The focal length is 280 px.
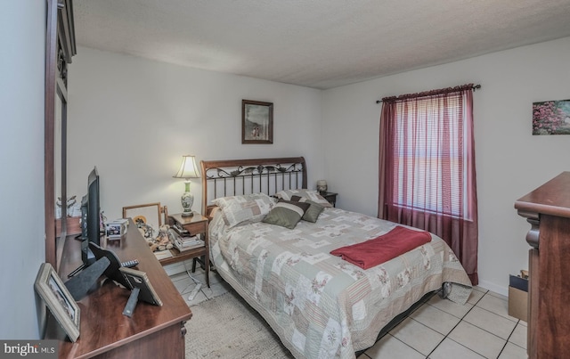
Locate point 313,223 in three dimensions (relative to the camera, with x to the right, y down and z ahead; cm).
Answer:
(34, 51, 322)

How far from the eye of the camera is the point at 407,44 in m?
2.63

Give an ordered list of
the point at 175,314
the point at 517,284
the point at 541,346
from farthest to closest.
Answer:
the point at 517,284 > the point at 175,314 > the point at 541,346

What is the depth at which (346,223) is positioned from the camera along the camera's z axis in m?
3.17

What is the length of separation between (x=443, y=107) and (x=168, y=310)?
11.0ft

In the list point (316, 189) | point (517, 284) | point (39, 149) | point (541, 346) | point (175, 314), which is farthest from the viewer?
point (316, 189)

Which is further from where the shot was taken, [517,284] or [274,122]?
[274,122]

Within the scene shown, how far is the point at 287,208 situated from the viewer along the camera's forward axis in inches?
128

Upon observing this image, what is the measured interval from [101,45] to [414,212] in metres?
3.91

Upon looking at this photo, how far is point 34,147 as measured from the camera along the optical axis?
2.72 ft

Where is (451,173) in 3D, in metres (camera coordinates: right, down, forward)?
(1.89, -0.07, 3.14)

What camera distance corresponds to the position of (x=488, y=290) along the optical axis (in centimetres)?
297

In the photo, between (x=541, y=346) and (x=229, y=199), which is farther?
(x=229, y=199)

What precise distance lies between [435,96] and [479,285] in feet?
7.16

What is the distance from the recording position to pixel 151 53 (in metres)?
2.87

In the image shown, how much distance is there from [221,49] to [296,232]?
200 cm

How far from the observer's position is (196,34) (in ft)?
7.86

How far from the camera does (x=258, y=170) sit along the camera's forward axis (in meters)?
3.98

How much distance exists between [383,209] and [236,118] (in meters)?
2.37

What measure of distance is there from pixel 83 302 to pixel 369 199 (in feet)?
11.7

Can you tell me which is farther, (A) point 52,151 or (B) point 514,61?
(B) point 514,61

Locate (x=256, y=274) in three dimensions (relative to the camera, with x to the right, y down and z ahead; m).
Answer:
(-0.25, 0.83, 2.40)

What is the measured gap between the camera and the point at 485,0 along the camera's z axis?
184 cm
